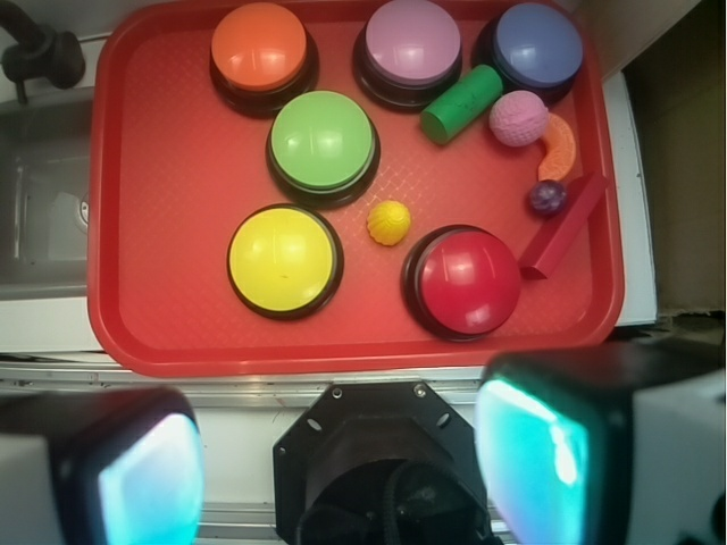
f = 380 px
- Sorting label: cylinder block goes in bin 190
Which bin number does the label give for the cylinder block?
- Bin 190
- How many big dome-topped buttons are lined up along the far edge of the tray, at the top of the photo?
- There are three buttons along the far edge.
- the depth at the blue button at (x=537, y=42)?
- About 26.4cm.
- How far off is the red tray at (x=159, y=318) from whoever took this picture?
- Maybe 29.6cm.
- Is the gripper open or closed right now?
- The gripper is open, with its fingers spread wide apart.
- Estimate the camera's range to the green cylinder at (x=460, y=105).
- I'd say 26.9cm.
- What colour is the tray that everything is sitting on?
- The tray is red.
